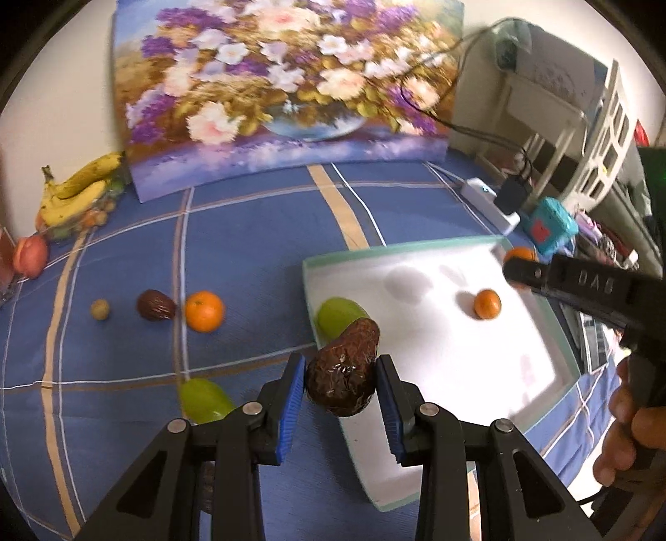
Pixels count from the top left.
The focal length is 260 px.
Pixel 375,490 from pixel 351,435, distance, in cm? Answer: 5.4 cm.
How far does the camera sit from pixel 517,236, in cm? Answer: 35.8 cm.
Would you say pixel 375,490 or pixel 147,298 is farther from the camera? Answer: Pixel 147,298.
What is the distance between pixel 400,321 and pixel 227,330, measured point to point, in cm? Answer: 16.7 cm.
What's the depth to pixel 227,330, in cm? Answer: 22.0 cm.
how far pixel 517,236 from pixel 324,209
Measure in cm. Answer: 33.5 cm.
